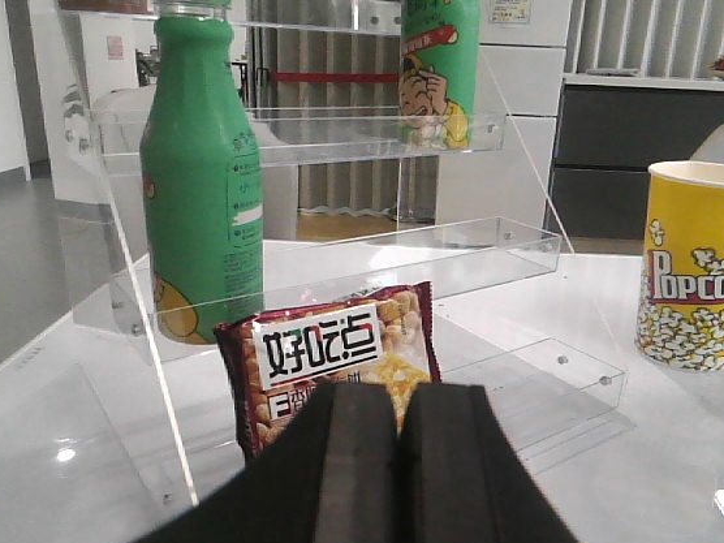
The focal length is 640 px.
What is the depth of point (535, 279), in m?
0.819
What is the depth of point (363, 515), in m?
0.077
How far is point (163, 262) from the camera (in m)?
0.363
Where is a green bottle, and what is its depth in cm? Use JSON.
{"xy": [199, 150], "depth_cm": 34.0}
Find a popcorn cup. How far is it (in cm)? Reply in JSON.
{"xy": [697, 289], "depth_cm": 55.9}
